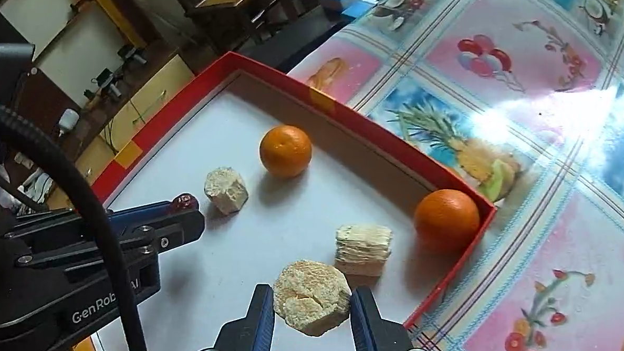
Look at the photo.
Question: To crop the beige crumbly chunk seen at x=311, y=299 out of the photo while keeping the firm round fruit seen at x=284, y=147, which edge should you trim from: top or bottom?
Answer: bottom

Question: In image coordinates where y increases downward, which object has the bigger y value: the firm round fruit seen at x=284, y=147 or the beige crumbly chunk?
Answer: the beige crumbly chunk

Question: Would it be a mistake to say the firm round fruit seen at x=284, y=147 is farther from the camera than the beige crumbly chunk?
Answer: no

